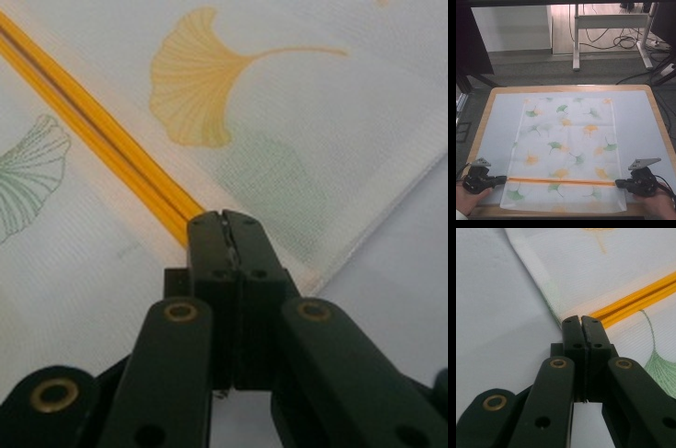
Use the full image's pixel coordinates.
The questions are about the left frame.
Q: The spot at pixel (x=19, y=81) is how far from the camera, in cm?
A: 14.8 cm
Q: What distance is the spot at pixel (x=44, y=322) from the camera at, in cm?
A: 10.1 cm
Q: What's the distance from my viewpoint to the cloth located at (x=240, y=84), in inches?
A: 5.1 in
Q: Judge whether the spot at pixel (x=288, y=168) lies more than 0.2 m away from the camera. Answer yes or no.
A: no
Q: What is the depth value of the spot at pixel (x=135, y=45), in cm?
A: 14.2 cm
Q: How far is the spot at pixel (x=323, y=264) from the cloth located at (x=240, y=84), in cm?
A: 6.4 cm
